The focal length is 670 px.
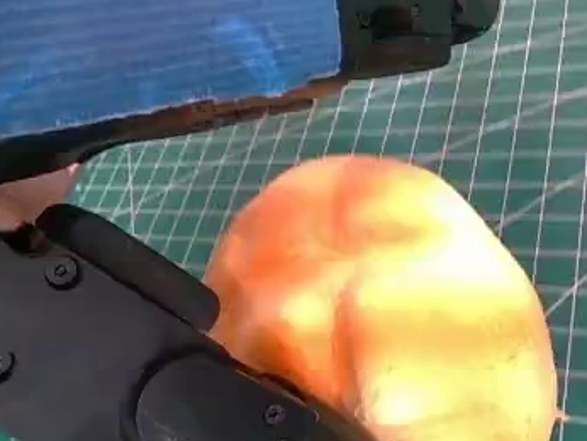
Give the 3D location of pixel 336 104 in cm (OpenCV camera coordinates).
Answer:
(1.5, -3.9, 22.1)

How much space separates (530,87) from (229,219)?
100 mm

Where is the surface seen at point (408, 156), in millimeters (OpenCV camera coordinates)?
(34, -19, 196)

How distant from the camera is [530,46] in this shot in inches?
7.80

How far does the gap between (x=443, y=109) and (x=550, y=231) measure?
5.4 cm

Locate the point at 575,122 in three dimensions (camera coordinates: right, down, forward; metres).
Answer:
(0.077, -0.027, 0.177)

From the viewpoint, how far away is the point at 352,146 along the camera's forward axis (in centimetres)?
20.8

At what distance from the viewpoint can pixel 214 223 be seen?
21.7cm

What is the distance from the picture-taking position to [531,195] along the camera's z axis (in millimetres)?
172

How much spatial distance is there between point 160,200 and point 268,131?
0.045m

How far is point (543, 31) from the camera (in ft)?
0.651

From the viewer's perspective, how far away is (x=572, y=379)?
0.144 m

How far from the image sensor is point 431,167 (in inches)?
7.50

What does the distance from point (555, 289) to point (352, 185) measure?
59 mm

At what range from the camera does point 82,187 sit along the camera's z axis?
0.258 m

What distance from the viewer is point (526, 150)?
0.590 feet
